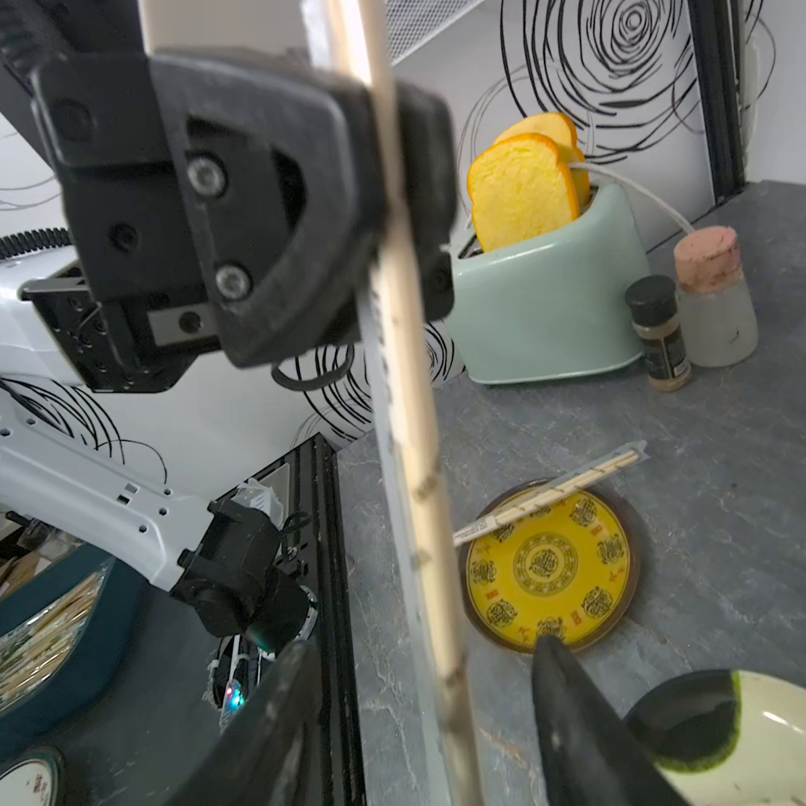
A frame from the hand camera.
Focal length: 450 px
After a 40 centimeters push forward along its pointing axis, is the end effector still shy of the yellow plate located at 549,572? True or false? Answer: false
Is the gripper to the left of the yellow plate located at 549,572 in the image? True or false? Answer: true
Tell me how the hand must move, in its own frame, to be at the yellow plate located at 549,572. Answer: right: 10.3 centimeters / down: 19.7 centimeters / forward: 21.3 centimeters
